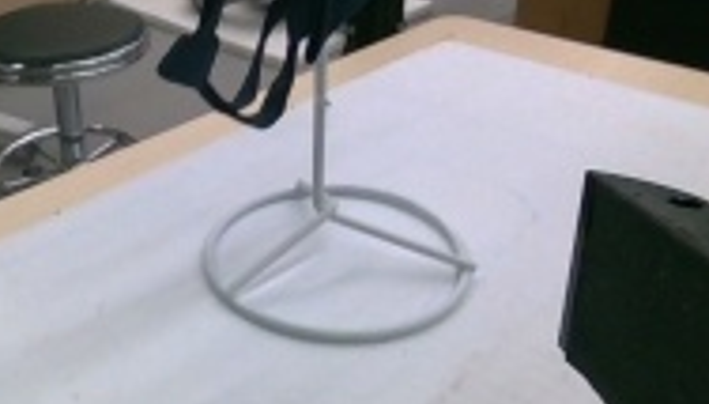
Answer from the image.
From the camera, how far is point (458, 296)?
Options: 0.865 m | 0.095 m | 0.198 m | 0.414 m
0.414 m
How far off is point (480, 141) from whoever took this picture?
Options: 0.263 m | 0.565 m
0.565 m
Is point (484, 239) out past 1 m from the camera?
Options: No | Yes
No
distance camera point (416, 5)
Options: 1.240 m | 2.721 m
2.721 m
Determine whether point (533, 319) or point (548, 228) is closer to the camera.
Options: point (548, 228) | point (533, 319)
point (533, 319)
